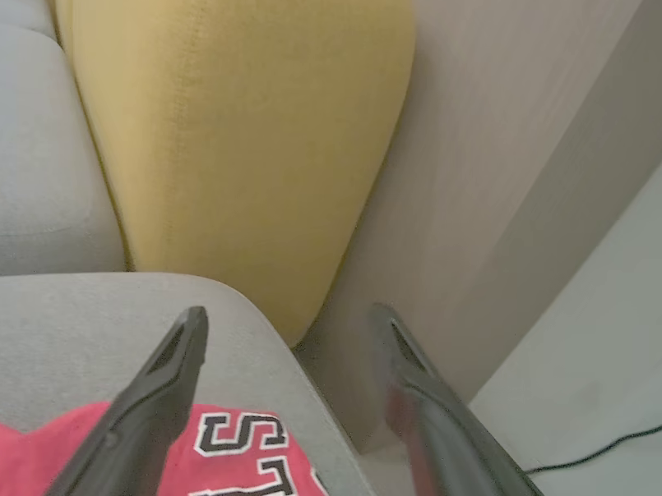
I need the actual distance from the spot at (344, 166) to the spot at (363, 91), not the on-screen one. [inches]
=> 3.4
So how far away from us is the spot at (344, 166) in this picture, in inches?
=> 20.0
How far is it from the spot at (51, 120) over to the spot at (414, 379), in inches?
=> 30.0
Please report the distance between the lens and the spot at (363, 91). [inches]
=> 18.3
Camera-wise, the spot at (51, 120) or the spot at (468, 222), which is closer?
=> spot at (468, 222)
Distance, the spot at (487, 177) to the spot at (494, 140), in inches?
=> 1.4
